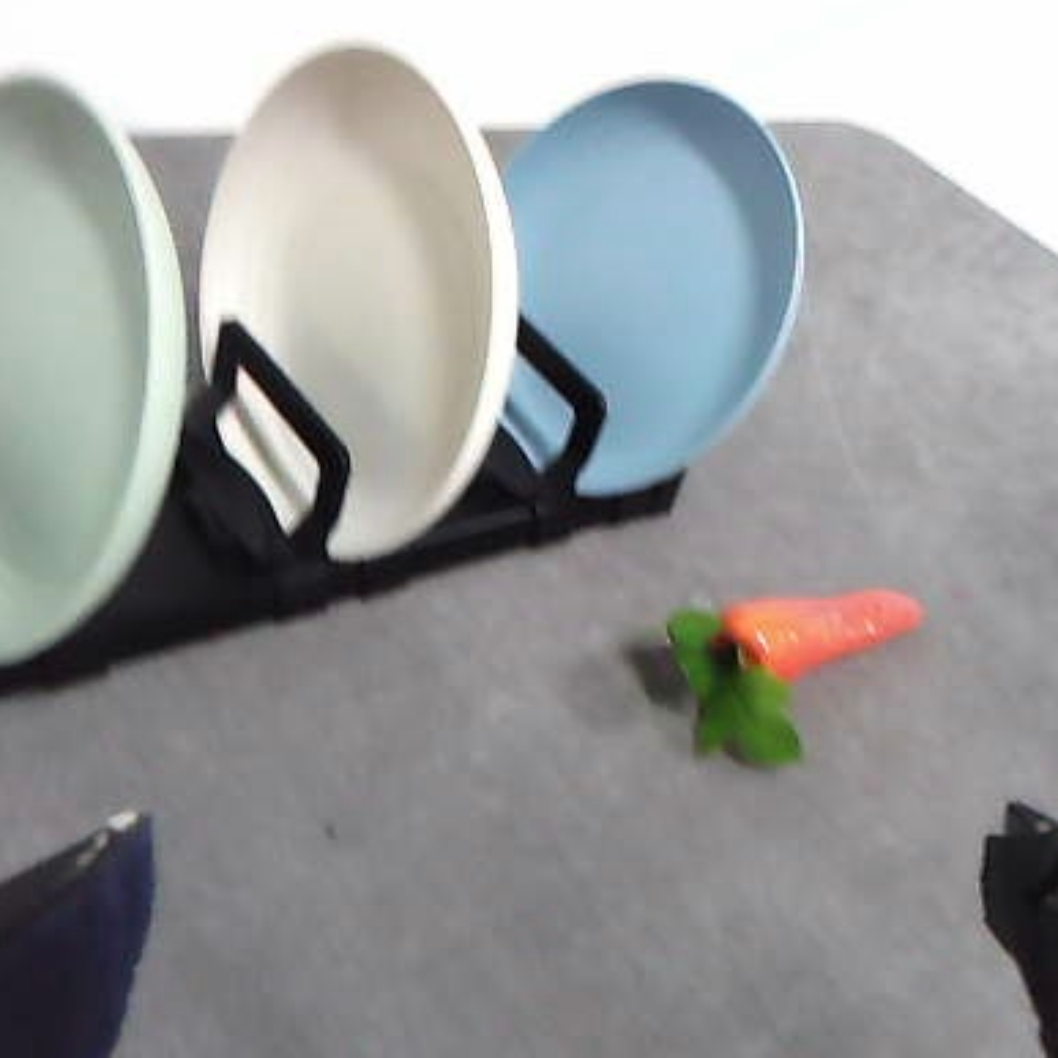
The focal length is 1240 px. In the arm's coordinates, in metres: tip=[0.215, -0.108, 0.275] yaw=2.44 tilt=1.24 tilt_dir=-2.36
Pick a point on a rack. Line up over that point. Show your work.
Rack: pixel (231, 559)
Where the gripper would land: below the picture
Error right in the picture ≈ -0.091 m
Error up in the picture ≈ 0.334 m
Picture right, in the arm's axes = (cos(yaw), sin(yaw)) = (cos(2.44), sin(2.44)) = (-0.764, 0.645)
Picture up, in the arm's axes = (-sin(yaw), cos(yaw)) = (-0.645, -0.764)
Move = error right × picture right + error up × picture up = -0.091 × (-0.764, 0.645) + 0.334 × (-0.645, -0.764) = (-0.146, -0.314) m
Target = tip + move = (0.215, -0.108) + (-0.146, -0.314) = (0.069, -0.422) m
Distance to move = √((-0.146)² + (-0.314)²) = 0.346 m
Lined up before moving (within 0.02 m)? 0.346 ≥ 0.02, so no
